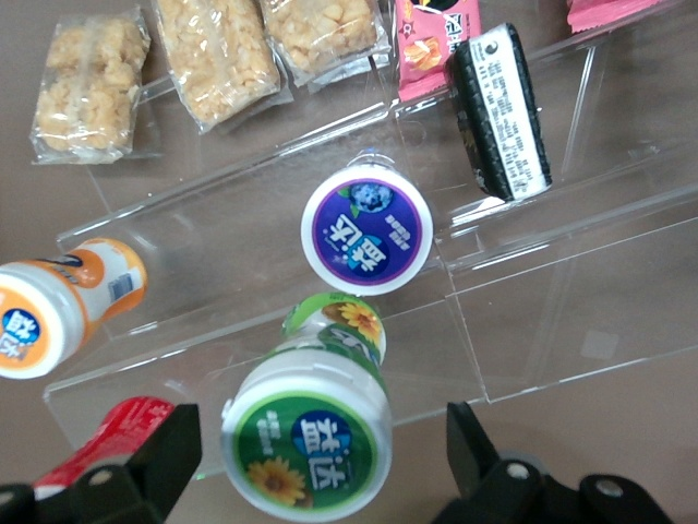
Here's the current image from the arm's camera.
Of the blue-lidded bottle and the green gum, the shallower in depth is the green gum.
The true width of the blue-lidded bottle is 54 mm.
